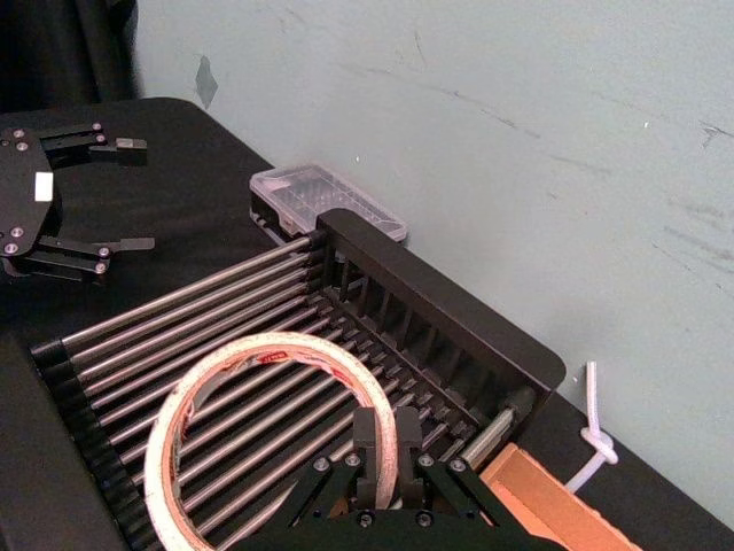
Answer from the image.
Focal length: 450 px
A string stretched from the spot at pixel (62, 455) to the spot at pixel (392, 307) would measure 22.4cm.
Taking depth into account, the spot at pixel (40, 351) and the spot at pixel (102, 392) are 6.2cm apart.
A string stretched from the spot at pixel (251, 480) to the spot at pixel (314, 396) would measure 7.0cm.
